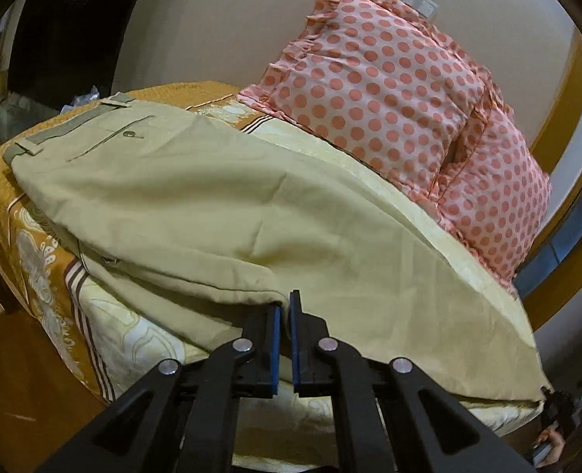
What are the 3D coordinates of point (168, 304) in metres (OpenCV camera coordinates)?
(-0.062, 0.034, 0.107)

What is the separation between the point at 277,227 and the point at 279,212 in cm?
1.6

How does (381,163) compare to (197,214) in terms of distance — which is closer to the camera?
(197,214)

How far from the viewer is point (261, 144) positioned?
0.794ft

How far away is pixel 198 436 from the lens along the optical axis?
3.8 cm

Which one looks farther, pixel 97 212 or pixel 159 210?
pixel 159 210

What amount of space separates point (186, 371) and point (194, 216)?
10.1cm

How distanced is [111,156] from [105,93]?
0.61 meters

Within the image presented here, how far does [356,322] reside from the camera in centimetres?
15.5

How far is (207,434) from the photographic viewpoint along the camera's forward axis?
39 mm

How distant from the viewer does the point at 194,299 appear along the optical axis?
0.367 ft

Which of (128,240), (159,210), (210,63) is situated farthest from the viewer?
(210,63)

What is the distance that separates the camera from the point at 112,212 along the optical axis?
0.11m

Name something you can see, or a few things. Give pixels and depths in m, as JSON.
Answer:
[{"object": "pants", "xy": [192, 203], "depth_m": 0.148}]

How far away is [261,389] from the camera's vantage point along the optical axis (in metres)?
0.06

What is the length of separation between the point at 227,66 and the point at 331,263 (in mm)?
639

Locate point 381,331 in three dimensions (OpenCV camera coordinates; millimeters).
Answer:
(67, 70, 160)

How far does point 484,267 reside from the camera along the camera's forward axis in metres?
0.48
